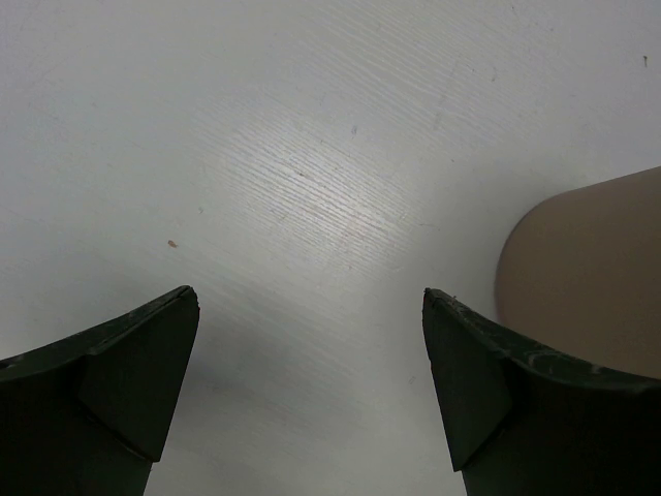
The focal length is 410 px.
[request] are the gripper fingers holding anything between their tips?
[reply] no, there's nothing between the tips.
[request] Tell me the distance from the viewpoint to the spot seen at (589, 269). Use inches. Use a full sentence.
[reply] The camera is separated from the spot seen at (589, 269) by 8.6 inches.
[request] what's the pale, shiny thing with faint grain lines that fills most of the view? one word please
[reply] surface
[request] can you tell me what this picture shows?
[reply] a gripper's two dark fingers are over a scuffed whitish surface with a few tiny specks on it, and part of a smooth brownish object with a rounded corner shows at the right.
